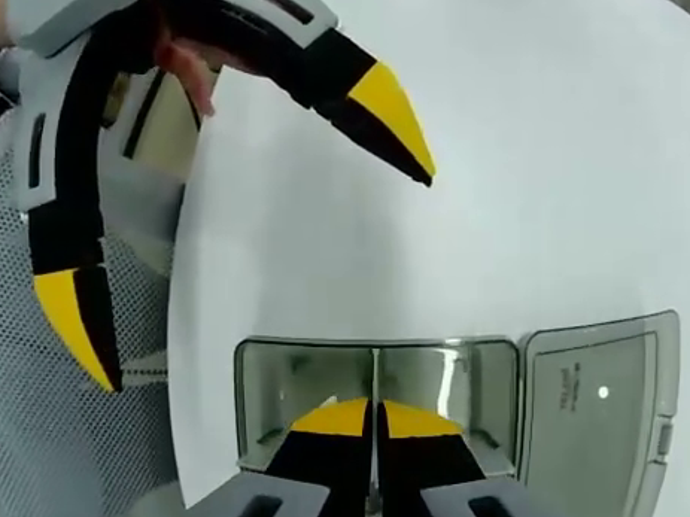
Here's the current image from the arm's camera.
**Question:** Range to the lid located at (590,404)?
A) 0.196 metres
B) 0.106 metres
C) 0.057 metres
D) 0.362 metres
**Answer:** B

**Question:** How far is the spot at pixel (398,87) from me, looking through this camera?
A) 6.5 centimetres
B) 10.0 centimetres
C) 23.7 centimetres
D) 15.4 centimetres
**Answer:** B

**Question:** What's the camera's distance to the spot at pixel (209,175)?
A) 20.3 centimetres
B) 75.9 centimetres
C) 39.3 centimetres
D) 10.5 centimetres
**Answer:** A

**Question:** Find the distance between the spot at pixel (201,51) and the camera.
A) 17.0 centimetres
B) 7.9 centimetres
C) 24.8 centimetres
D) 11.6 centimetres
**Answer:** D

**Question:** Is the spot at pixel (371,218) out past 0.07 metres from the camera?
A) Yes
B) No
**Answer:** A

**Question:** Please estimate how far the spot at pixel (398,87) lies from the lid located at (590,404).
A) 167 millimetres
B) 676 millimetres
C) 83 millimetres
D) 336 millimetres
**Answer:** A

